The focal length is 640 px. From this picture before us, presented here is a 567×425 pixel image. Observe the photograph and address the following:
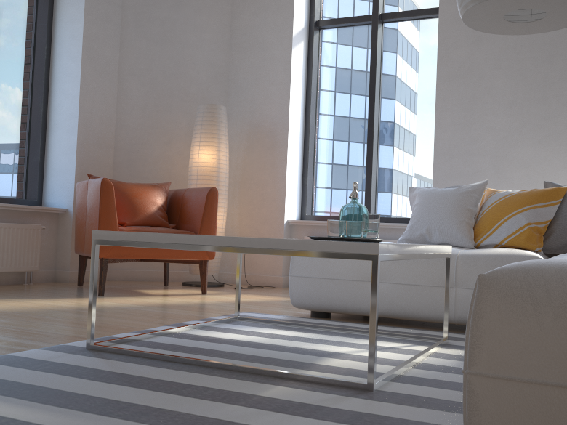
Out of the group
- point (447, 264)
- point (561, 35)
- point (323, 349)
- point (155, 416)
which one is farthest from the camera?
point (561, 35)

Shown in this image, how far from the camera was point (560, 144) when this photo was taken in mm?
4744

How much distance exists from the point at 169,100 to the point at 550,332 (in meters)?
5.16

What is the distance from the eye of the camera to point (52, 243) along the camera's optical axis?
5.27 m

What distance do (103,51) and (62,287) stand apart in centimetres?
205

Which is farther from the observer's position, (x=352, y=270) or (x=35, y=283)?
(x=35, y=283)

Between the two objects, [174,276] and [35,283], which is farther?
[174,276]

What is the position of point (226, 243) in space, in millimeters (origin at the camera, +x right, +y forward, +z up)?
(-187, 2120, -103)

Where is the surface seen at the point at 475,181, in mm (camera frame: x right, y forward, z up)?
(1500, 5001, 244)

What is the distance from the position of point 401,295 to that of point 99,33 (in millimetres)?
3615

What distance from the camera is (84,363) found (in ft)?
6.88

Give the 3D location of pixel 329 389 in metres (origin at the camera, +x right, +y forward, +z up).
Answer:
(0.14, 1.89, -0.52)

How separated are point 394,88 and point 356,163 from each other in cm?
75

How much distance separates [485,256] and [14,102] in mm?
3978

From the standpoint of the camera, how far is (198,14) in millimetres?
5950

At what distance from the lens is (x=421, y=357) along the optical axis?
7.92ft

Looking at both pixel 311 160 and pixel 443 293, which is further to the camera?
pixel 311 160

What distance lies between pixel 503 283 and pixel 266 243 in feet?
3.46

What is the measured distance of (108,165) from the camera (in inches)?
221

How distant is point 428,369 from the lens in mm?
2234

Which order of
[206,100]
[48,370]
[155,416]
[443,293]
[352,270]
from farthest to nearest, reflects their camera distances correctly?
[206,100]
[352,270]
[443,293]
[48,370]
[155,416]

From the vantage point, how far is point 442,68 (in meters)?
5.16

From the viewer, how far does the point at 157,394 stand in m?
1.75
